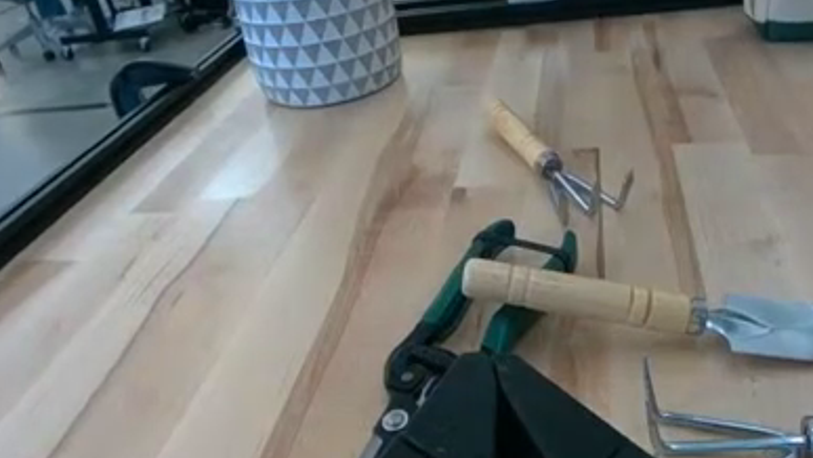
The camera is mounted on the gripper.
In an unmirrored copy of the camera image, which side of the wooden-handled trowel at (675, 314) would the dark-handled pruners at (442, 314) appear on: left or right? Left
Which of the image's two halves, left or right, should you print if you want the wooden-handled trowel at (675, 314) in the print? Right
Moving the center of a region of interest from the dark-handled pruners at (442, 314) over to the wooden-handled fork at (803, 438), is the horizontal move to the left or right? Right
